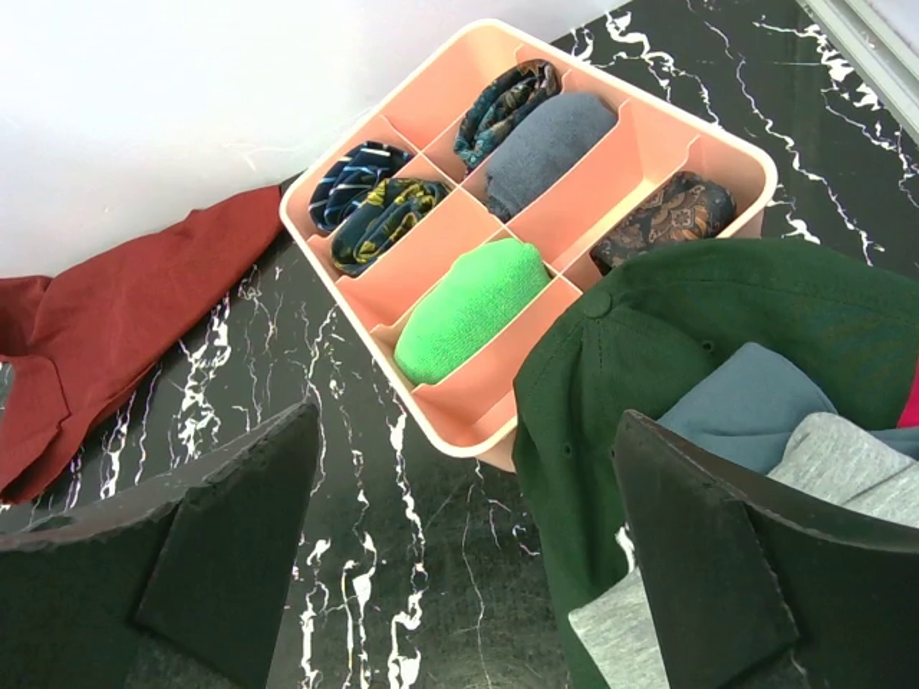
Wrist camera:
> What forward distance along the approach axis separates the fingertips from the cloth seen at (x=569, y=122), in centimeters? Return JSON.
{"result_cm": 27.2}
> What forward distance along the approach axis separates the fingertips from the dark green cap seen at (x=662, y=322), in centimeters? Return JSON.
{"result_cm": 9.7}
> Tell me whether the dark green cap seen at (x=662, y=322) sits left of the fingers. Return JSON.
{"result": false}
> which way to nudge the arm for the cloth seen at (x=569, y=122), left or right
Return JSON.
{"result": "right"}
